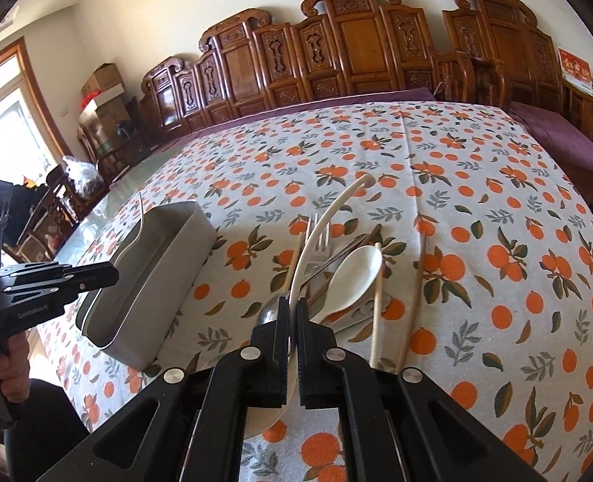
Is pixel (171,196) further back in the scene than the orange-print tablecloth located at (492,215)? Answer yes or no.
yes
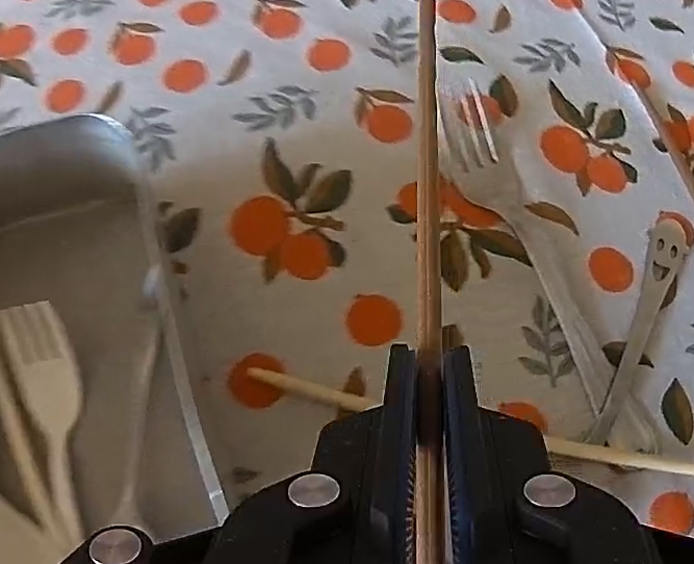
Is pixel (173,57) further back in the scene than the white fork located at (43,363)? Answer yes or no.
yes
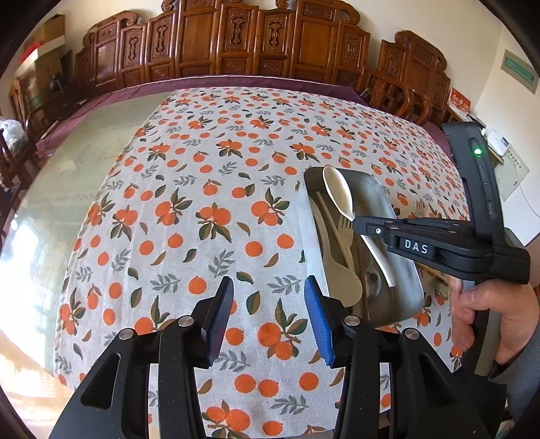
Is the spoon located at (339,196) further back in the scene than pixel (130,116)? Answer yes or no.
no
